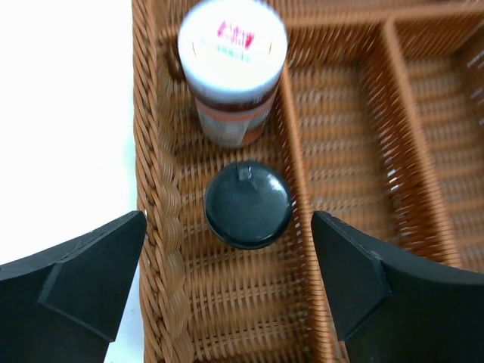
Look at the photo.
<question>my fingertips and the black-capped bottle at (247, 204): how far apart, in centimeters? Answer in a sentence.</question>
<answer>The gap between the jaw tips and the black-capped bottle at (247, 204) is about 2.0 cm.</answer>
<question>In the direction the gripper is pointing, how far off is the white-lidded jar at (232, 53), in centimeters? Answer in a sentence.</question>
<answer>Only counting the approach direction, the white-lidded jar at (232, 53) is forward of the fingertip plane by 7.9 cm.</answer>
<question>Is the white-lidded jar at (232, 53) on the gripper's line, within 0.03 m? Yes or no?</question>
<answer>No.</answer>
